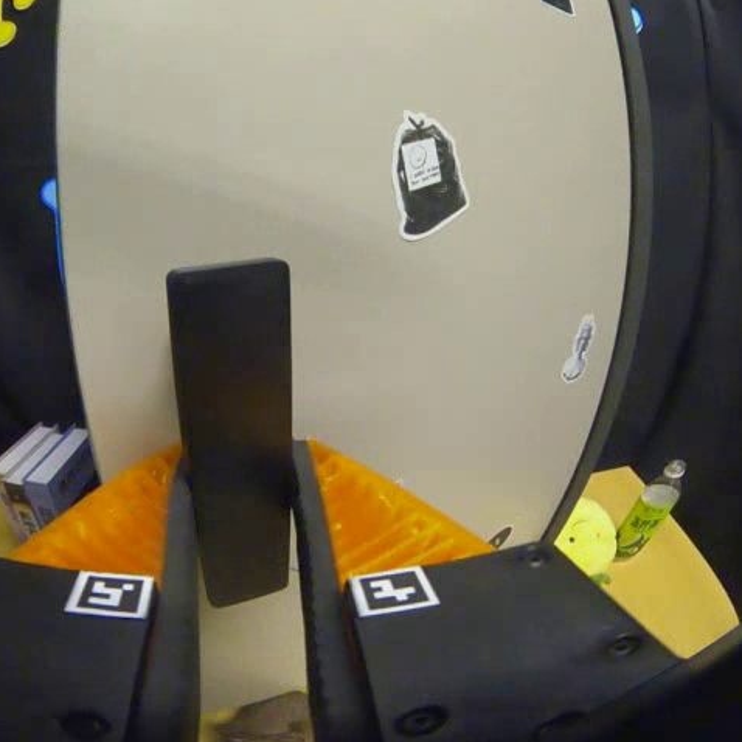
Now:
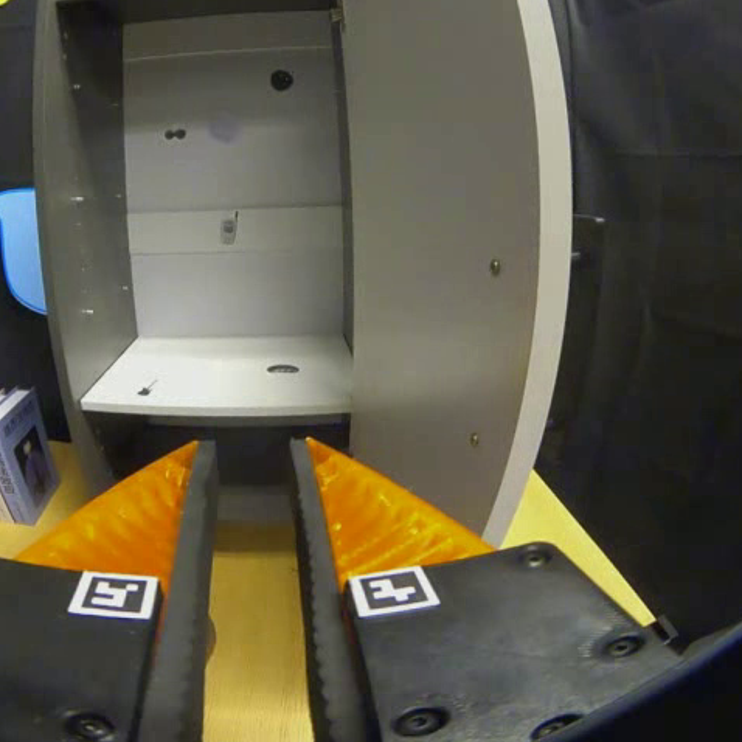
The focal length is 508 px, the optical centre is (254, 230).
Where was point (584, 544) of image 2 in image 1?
[710, 589]
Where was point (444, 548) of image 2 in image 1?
on the gripper
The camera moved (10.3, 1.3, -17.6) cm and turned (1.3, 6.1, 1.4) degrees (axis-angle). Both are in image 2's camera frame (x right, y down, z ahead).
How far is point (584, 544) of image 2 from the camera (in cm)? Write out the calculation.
In image 1: (710, 589)
Lens distortion: too large to triangulate
Estimated depth ≈ 44.8 cm
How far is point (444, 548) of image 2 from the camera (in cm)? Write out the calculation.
In image 1: it moves with the camera, so can't triangulate
Estimated depth ≈ 7.7 cm
